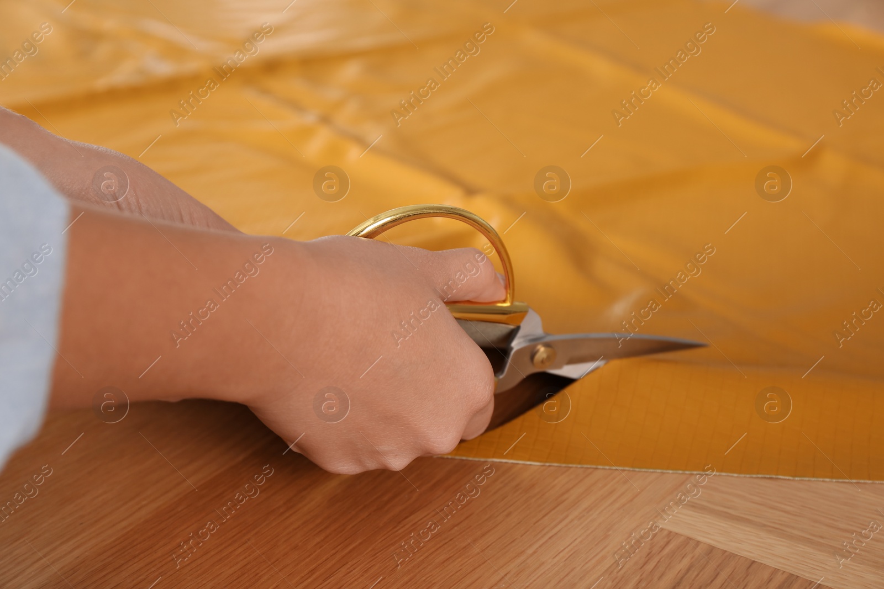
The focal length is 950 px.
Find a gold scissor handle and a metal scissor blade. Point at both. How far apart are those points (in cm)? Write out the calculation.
Gold scissor handle: at (477, 222), depth ≈ 36.5 cm
Metal scissor blade: at (581, 354), depth ≈ 38.4 cm
Difference in the image plane ≈ 6.7 cm
Depth difference = 38.4 - 36.5 = 1.9 cm
Distance = √(difference in the image plane² + depth difference²) = √(6.7² + 1.9²) = 7.0 cm
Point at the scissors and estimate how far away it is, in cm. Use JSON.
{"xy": [522, 328], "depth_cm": 37.0}
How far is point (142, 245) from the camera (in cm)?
26.3
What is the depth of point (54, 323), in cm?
24.9
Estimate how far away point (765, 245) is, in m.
0.486
